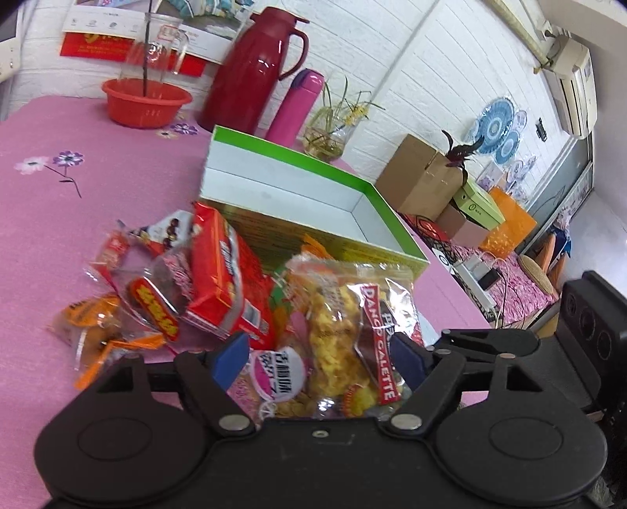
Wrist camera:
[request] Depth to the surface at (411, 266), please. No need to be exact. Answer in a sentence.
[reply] The photo places the surface at (411, 266) at a depth of 35 centimeters.
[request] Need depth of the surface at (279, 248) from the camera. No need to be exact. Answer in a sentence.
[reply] The depth of the surface at (279, 248) is 27 centimeters.
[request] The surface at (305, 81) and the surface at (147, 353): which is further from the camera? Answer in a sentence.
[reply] Between the surface at (305, 81) and the surface at (147, 353), the one lying at greater depth is the surface at (305, 81).
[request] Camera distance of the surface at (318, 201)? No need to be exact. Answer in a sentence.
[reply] The distance between the camera and the surface at (318, 201) comes out to 49 centimeters.
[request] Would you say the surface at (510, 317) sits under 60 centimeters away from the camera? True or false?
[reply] False.
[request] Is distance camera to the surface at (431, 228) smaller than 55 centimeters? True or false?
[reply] False.
